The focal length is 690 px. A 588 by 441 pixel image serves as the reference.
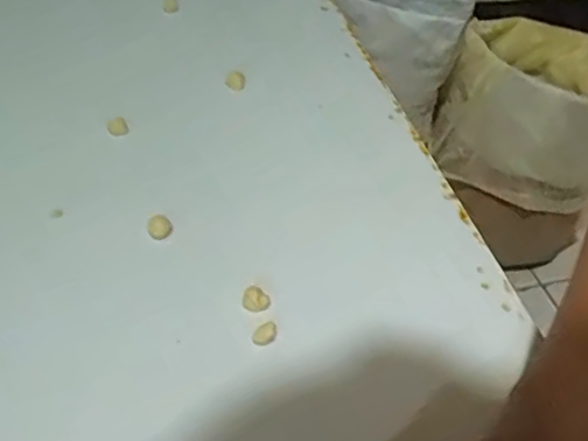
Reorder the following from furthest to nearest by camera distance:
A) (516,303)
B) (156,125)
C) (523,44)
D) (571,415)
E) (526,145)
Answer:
(523,44)
(526,145)
(156,125)
(516,303)
(571,415)

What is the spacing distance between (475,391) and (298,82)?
0.61 m

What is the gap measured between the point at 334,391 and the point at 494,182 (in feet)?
3.60

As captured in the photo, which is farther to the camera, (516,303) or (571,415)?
(516,303)

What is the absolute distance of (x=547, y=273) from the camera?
165.8 centimetres

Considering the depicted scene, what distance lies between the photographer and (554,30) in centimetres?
155.0

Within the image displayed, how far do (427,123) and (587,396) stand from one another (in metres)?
1.20

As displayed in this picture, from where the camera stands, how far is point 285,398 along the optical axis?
0.43m

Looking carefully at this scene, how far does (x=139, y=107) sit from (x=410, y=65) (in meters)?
0.52

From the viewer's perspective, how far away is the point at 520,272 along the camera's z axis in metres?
1.64

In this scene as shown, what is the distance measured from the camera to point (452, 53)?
4.278 ft

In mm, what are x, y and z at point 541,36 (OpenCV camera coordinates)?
(563, -417, 1547)

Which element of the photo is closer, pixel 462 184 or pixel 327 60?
pixel 327 60

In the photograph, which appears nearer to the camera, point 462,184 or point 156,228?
point 156,228

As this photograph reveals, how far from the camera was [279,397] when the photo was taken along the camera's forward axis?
430 mm

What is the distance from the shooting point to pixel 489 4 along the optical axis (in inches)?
58.35

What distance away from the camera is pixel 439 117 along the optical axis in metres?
1.48

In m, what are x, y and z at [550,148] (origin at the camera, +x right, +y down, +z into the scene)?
(0.515, -0.145, 1.380)

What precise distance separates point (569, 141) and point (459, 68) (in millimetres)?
263

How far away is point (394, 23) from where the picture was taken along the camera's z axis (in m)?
1.28

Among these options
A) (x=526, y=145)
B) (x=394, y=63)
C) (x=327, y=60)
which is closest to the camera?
(x=327, y=60)

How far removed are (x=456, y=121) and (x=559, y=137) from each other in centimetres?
20.6

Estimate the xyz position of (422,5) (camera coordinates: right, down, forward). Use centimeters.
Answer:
(22.3, -37.2, 117.3)
